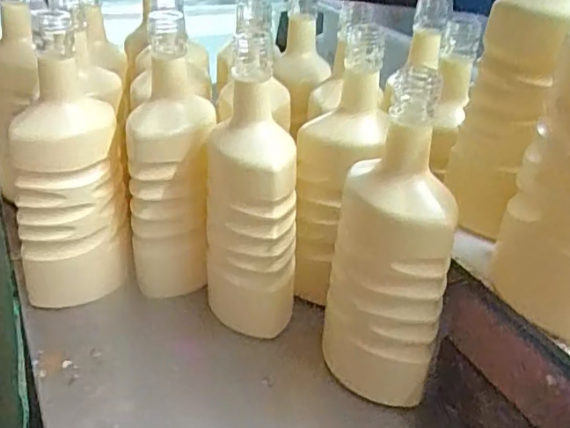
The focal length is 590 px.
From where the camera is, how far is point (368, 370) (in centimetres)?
47.1

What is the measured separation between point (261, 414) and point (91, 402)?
0.442 ft

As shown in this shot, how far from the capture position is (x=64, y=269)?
539 millimetres

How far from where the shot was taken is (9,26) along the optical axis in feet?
1.913

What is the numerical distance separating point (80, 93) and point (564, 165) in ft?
1.261

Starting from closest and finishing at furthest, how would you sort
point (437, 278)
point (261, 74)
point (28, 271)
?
point (437, 278), point (261, 74), point (28, 271)

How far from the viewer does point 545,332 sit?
37.2cm

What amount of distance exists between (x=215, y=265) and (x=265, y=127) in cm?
14.4

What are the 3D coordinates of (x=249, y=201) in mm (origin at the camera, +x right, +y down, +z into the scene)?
(-28, -10, 467)

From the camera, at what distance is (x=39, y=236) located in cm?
51.8

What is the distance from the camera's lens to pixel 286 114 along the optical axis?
23.85 inches

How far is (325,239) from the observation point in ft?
1.757

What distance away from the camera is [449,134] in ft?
1.587

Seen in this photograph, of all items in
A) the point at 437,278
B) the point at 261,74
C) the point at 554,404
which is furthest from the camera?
the point at 261,74

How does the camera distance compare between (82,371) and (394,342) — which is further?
(82,371)

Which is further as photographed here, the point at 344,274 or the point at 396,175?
the point at 344,274

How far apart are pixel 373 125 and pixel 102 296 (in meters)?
0.303

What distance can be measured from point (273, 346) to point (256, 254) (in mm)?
98

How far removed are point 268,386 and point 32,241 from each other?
0.240 m

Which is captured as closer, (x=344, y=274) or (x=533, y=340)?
(x=533, y=340)

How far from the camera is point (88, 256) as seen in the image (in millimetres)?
549

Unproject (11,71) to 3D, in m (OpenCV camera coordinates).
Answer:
(-0.280, -0.146, 0.609)

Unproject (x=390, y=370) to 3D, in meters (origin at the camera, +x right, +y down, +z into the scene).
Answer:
(0.082, 0.120, 0.457)
